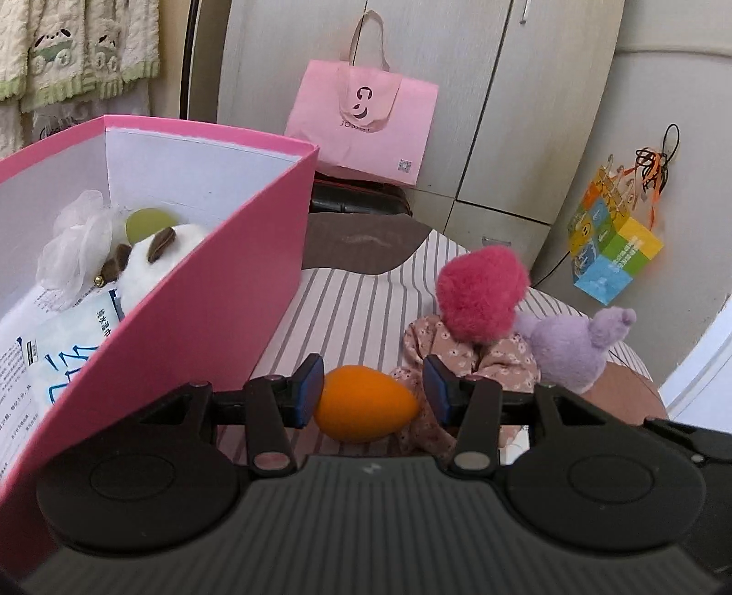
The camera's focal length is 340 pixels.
pixel (84,211) camera distance (inches) = 7.6
distant one of pixel (411,384), pixel (371,157) = pixel (371,157)
pixel (503,340) depth estimate (inches) = 7.2
